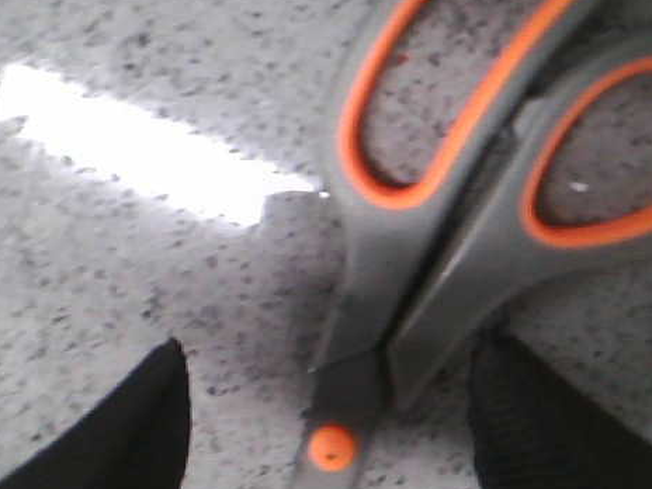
What's the distance from my viewpoint to the spot at pixel (x=179, y=439)? Tell me briefly. 10.6 centimeters, roughly.
How far from the camera would you say the scissors located at (x=443, y=187) is? Tell me briefly. About 13.5 centimeters.
I'd like to know the distance between the orange pivot screw located at (x=330, y=447) and the spot at pixel (x=21, y=440). Tell me briefly. Straight line: 7.7 centimeters.
